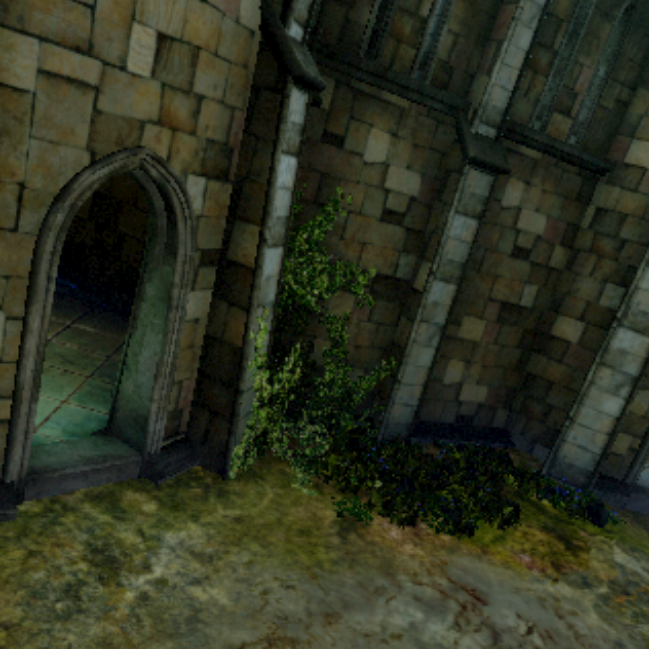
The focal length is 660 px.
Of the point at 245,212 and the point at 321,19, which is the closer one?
the point at 245,212

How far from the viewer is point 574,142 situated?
12.8m

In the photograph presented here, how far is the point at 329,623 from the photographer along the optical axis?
6738mm

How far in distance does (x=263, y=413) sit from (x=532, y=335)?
7058 millimetres

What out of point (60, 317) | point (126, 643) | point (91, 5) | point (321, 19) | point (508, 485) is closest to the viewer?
point (126, 643)

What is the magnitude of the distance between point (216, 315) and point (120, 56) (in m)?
3.40

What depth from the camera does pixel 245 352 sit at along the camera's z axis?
8694mm

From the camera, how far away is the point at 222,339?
8.87 meters

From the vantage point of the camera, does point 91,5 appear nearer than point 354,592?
Yes

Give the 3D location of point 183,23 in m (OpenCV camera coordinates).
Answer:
(-1.46, -3.06, 7.02)

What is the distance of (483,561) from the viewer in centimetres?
894

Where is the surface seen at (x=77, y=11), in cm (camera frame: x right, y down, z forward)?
(-227, -283, 624)

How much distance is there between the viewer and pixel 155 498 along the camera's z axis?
8198mm

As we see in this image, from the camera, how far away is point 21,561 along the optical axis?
6.34 metres

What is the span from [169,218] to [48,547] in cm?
392

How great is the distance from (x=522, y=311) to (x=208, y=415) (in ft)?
23.5

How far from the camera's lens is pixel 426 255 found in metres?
11.6

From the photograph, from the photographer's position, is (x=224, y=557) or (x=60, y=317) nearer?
(x=224, y=557)

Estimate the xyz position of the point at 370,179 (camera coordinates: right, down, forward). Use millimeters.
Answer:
(732, -2295, 10917)

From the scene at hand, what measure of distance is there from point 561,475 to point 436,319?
13.8ft

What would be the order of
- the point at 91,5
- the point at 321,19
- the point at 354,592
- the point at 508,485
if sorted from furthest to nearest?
1. the point at 508,485
2. the point at 321,19
3. the point at 354,592
4. the point at 91,5

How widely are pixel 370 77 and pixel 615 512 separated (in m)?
8.53

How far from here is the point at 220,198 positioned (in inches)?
330
